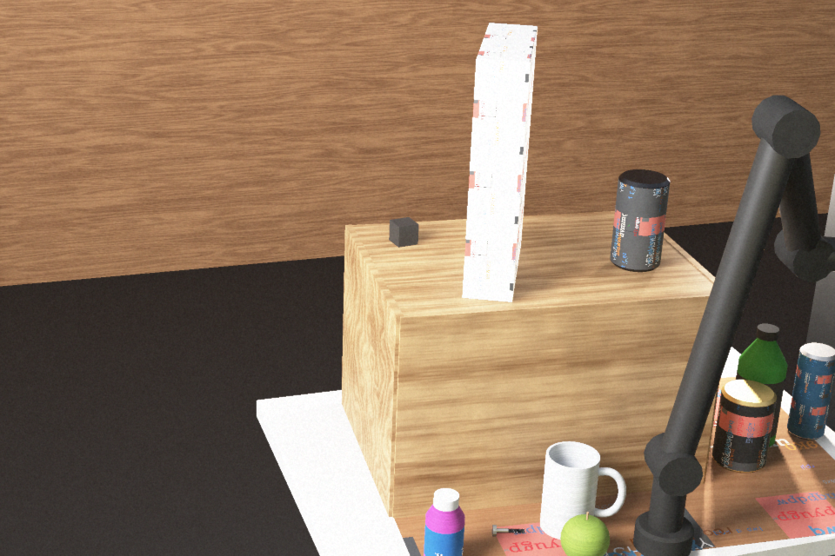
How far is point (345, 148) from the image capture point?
12.995 ft

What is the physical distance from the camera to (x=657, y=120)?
4261mm

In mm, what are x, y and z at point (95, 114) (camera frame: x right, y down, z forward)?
(-875, -445, 3686)

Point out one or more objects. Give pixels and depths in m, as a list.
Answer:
- can (639, 220): 1.741 m

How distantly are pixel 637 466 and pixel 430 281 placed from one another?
37.4 centimetres

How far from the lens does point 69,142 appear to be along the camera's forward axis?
12.119 feet

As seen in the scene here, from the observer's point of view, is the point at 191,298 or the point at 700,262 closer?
the point at 191,298

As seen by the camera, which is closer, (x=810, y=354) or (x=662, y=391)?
(x=662, y=391)

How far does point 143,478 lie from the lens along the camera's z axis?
2906 mm

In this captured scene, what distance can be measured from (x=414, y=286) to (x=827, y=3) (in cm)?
302.9

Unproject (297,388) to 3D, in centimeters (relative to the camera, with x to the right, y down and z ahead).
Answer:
(-29.3, 27.0, 330.5)

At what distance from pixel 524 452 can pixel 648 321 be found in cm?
23.0

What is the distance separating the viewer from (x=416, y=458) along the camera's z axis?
5.572ft

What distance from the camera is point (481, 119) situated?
5.192 ft

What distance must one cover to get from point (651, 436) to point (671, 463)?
0.560ft

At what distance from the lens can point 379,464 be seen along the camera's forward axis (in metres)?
1.761

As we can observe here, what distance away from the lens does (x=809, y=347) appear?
1926mm
